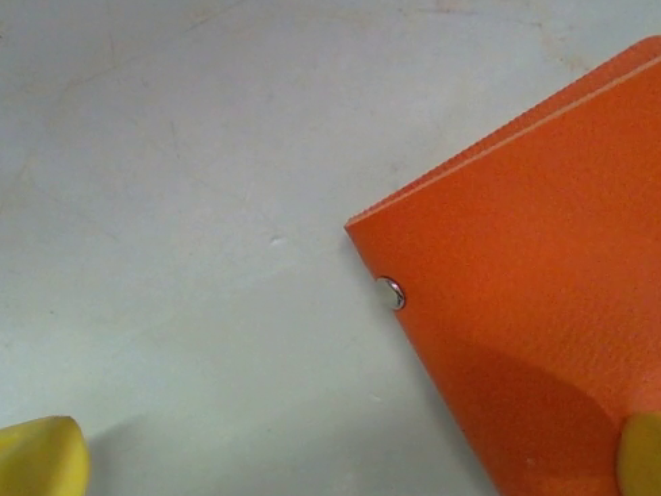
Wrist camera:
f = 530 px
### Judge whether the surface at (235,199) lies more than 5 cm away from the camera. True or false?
True

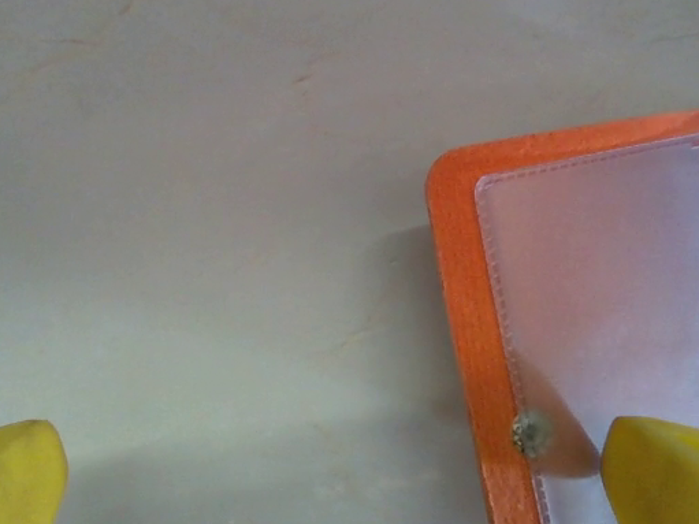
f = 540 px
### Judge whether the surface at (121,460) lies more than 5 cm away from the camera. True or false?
True

